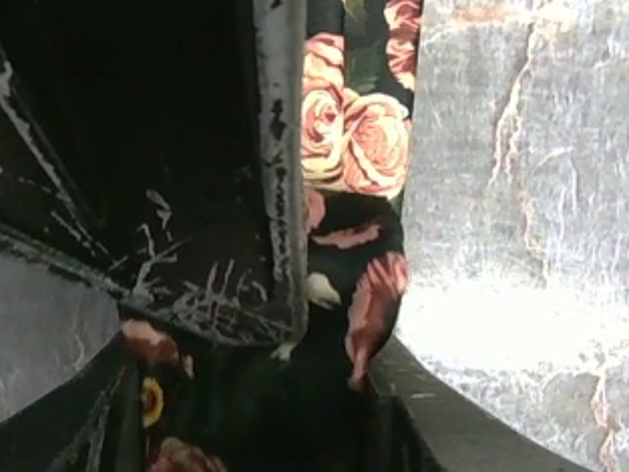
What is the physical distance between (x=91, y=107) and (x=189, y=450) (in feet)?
0.190

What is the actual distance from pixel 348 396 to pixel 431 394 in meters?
0.017

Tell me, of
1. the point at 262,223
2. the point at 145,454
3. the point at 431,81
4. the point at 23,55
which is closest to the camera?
the point at 23,55

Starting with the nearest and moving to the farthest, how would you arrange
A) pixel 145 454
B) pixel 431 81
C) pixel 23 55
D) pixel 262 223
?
pixel 23 55 < pixel 262 223 < pixel 145 454 < pixel 431 81

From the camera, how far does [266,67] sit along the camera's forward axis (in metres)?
0.062

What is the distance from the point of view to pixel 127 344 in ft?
0.393

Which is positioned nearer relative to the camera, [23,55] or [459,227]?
[23,55]

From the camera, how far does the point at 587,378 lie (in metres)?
0.160

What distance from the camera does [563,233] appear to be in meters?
0.153

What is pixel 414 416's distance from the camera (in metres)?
0.093

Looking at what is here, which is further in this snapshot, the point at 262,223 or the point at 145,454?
the point at 145,454

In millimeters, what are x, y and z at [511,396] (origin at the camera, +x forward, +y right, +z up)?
(160, 39, -32)

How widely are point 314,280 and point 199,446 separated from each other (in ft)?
0.093

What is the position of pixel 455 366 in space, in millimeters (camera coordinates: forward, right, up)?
(158, 28, -26)

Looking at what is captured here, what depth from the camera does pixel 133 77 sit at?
67 mm

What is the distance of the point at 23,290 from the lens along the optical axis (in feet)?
0.492

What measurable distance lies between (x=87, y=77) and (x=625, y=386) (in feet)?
0.434

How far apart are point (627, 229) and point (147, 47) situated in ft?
0.382

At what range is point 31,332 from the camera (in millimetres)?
152

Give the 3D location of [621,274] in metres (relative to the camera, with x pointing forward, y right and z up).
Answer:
(0.156, 0.059, -0.007)

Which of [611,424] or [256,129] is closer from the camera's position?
[256,129]

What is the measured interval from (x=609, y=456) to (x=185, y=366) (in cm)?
9.7

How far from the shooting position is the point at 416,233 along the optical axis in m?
0.152
